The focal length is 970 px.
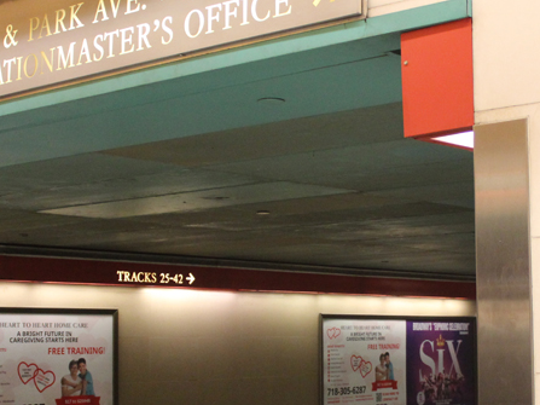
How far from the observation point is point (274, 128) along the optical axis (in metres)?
5.39

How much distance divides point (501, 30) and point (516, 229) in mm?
615

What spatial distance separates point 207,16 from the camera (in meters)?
3.66

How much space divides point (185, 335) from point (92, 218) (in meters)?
4.13

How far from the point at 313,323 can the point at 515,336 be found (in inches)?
482

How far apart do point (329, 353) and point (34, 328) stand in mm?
5026

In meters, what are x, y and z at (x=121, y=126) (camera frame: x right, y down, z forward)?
(-0.73, -0.37, 4.95)

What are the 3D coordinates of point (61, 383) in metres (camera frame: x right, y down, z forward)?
(-2.51, 2.20, 12.01)

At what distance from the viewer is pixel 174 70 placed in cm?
378

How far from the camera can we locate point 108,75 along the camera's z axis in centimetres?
401

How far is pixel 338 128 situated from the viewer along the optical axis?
5360 millimetres

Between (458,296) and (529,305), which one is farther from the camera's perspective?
(458,296)

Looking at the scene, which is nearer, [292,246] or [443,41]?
[443,41]

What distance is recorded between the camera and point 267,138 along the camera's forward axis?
5.70 meters

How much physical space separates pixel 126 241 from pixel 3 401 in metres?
2.35

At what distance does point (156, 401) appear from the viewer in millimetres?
12921

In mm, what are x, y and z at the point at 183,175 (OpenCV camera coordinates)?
(-615, -187, 7091)

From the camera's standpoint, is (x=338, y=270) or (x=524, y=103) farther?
(x=338, y=270)

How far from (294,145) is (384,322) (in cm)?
1069

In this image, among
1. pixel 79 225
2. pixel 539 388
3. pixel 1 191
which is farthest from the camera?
pixel 79 225

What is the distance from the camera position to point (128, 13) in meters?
3.94

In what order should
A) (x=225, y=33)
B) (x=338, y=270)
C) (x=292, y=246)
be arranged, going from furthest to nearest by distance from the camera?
(x=338, y=270)
(x=292, y=246)
(x=225, y=33)

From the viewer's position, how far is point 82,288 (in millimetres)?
12307
